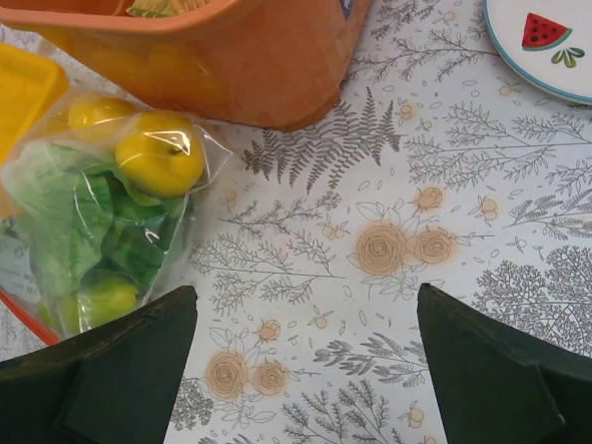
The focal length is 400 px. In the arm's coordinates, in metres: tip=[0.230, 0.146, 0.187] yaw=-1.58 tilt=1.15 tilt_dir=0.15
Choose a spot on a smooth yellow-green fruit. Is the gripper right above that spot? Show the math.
Smooth yellow-green fruit: at (161, 157)
Spot straight below the gripper: (383, 321)
Offset right in the image ≈ -0.166 m
Offset up in the image ≈ 0.133 m
Image right, in the arm's axes = (cos(yaw), sin(yaw)) = (cos(-1.58), sin(-1.58)) = (-0.009, -1.000)
Image up, in the arm's axes = (-sin(yaw), cos(yaw)) = (1.000, -0.009)
Move = offset right × image right + offset up × image up = -0.166 × (-0.009, -1.000) + 0.133 × (1.000, -0.009) = (0.134, 0.165) m
Target = tip + move = (0.230, 0.146) + (0.134, 0.165) = (0.364, 0.311) m
Length of the move = √(0.134² + 0.165²) = 0.213 m
Lined up (within 0.02 m)? 0.213 ≥ 0.02, so no
